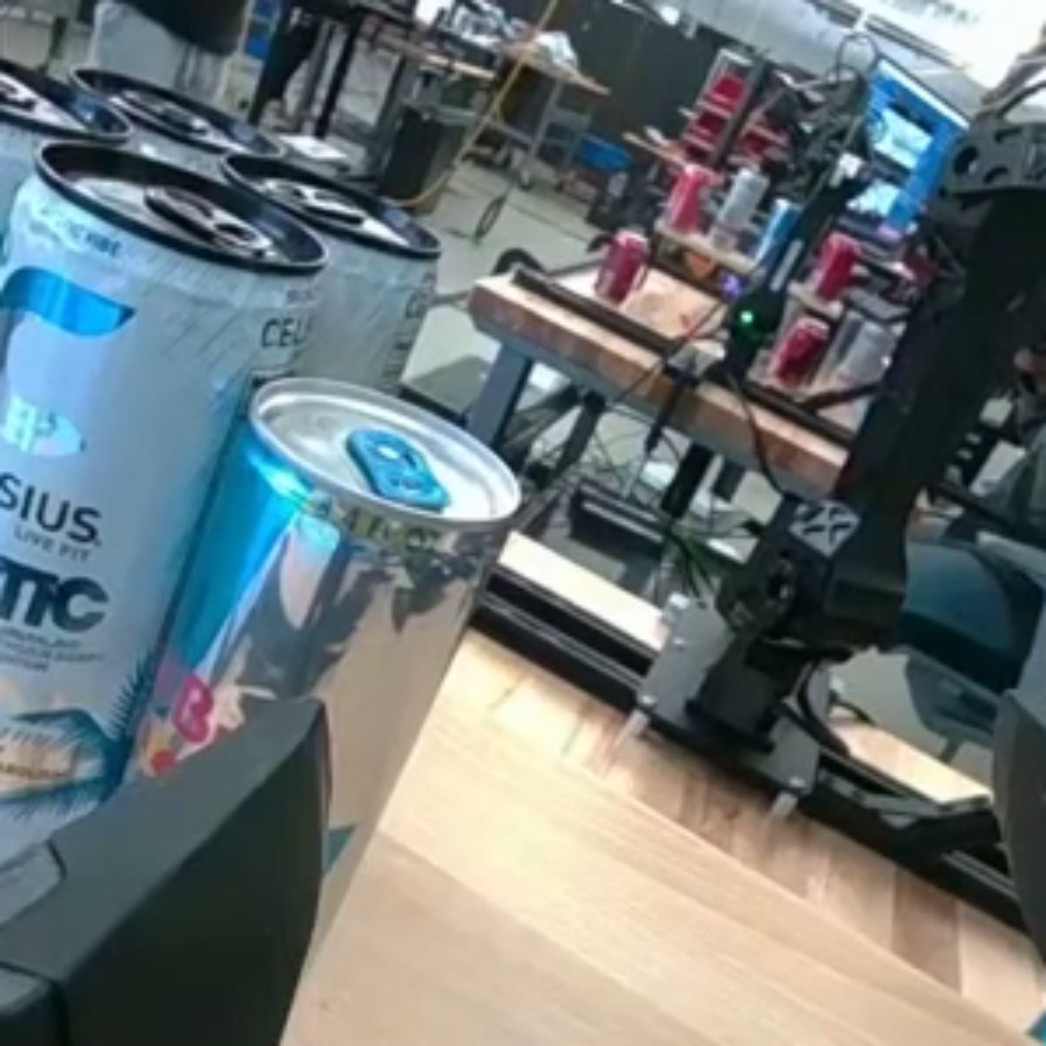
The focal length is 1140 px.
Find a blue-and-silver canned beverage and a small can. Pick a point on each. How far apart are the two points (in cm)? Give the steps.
Blue-and-silver canned beverage: pixel (362, 498), depth ≈ 18.8 cm
Small can: pixel (627, 250), depth ≈ 208.9 cm
Gap across the image ≈ 58.4 cm
Depth gap = 208.9 - 18.8 = 190.1 cm
Distance = √(gap across the image² + depth gap²) = √(58.4² + 190.1²) = 198.9 cm
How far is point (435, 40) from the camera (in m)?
5.434
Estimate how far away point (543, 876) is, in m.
0.343
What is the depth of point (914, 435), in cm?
66.7
